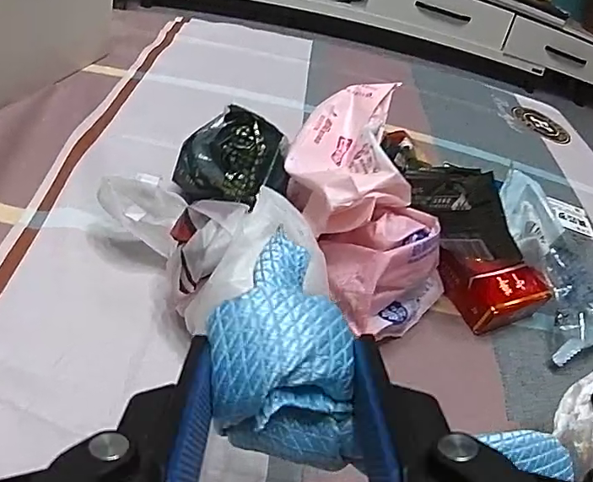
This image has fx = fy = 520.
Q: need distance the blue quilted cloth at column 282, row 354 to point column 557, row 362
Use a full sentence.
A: A string stretched from the blue quilted cloth at column 282, row 354 to point column 557, row 362 would measure 23.1 cm.
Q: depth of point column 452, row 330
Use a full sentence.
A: The scene depth at point column 452, row 330 is 28.8 cm.
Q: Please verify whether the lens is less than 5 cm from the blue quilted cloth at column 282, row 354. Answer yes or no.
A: No.
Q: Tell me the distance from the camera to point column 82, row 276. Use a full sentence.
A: The picture puts point column 82, row 276 at a depth of 25.4 cm.
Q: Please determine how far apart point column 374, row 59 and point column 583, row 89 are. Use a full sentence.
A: distance from point column 374, row 59 to point column 583, row 89 is roughly 232.4 cm
